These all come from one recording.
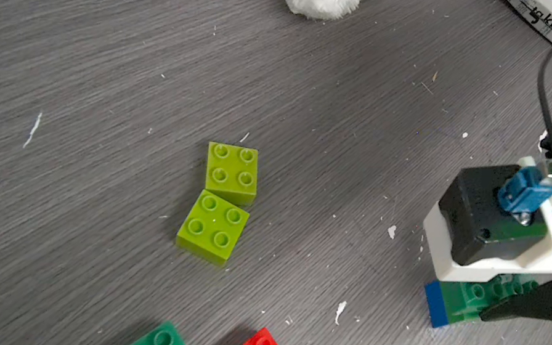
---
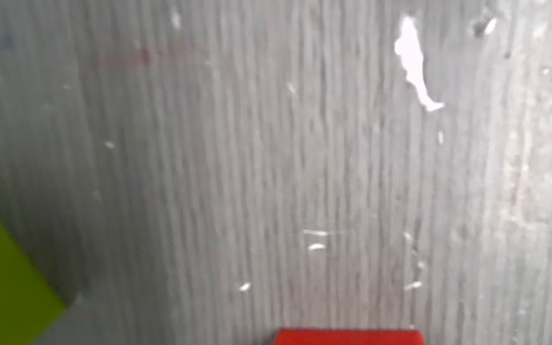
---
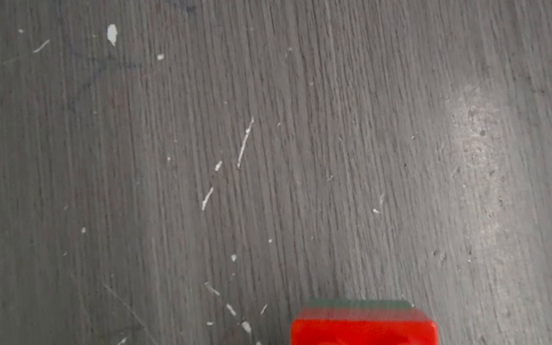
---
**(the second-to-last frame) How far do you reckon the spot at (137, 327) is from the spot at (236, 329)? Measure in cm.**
2.0 centimeters

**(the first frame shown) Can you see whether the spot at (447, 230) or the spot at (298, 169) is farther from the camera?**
the spot at (298, 169)

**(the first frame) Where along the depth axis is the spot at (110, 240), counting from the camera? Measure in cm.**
25.9 centimeters

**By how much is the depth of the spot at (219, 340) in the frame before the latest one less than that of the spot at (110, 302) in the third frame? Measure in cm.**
8.7 centimeters

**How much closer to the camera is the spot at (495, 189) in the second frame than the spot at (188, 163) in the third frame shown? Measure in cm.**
10.9 centimeters

